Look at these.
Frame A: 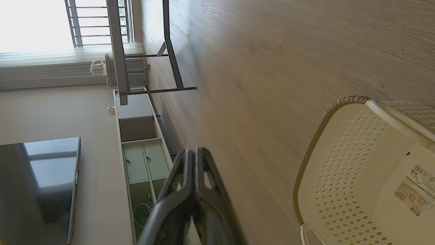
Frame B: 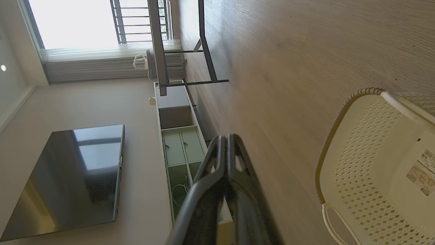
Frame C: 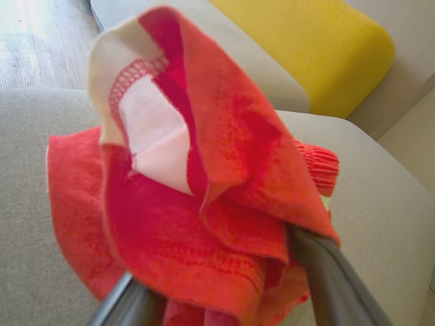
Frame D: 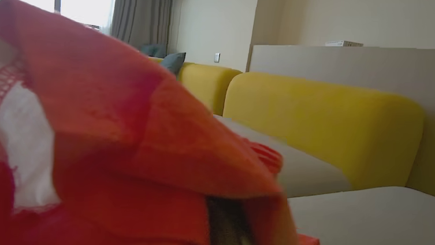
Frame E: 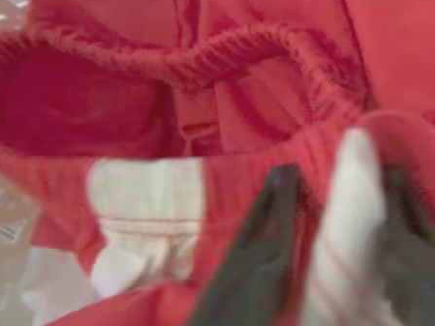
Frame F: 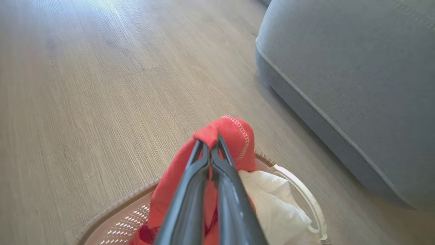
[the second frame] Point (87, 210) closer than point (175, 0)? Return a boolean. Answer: True
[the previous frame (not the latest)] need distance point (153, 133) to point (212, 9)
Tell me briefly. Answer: Somewhere around 0.04m.
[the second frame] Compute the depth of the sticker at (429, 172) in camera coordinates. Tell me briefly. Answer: The depth is 0.41m.
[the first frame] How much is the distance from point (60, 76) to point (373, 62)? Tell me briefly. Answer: Close to 3.71m.
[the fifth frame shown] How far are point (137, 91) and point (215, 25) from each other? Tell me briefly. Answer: It comes to 0.03m.
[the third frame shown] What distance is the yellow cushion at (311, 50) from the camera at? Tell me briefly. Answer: Roughly 0.82m.
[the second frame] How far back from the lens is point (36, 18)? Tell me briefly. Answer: Approximately 3.04m.
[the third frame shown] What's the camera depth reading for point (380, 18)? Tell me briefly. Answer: Depth: 0.85m.
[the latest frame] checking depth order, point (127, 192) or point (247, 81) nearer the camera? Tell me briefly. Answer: Point (127, 192) is the nearer one.
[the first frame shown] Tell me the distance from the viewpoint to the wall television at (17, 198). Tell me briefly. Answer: Estimated at 1.75m.
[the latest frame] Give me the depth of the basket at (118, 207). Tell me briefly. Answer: It's 0.20m away.
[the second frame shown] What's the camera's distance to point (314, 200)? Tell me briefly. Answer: Roughly 0.82m from the viewpoint.
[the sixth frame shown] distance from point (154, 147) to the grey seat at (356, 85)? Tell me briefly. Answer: Estimated: 0.44m.
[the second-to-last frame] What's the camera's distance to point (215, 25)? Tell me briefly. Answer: 0.13m or so.
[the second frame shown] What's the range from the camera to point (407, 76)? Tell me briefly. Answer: Depth: 0.44m.
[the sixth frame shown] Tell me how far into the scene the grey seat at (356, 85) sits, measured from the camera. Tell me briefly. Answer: Approximately 0.30m.
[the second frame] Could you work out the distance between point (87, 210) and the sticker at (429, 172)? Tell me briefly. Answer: 1.95m
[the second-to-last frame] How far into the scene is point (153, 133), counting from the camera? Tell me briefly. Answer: Looks like 0.15m.
